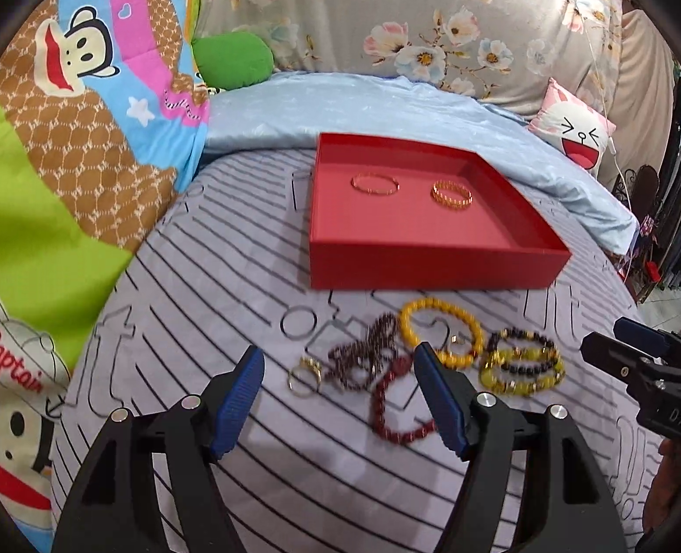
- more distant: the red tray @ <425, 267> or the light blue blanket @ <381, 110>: the light blue blanket
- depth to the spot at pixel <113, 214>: 232 mm
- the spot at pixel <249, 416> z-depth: 136 mm
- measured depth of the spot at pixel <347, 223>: 263 mm
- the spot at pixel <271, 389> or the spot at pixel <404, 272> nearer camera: the spot at pixel <271, 389>
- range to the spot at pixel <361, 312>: 194 mm
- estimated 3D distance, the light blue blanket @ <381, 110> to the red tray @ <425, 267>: 486 mm
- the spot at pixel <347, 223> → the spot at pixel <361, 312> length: 104 mm
